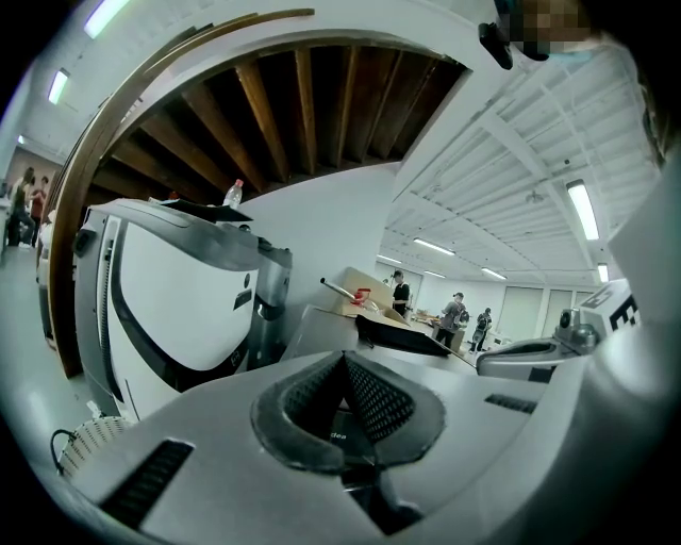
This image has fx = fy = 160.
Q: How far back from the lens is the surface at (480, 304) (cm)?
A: Its depth is about 397.1 cm.
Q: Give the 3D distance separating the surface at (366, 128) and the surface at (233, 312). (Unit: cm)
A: Roughly 152.8 cm in a straight line.
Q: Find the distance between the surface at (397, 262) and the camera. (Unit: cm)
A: Maybe 472.1 cm.
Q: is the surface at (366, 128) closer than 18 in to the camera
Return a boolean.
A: False
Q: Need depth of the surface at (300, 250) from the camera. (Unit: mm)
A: 1552 mm, roughly.
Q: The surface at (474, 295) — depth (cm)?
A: Roughly 419.0 cm.
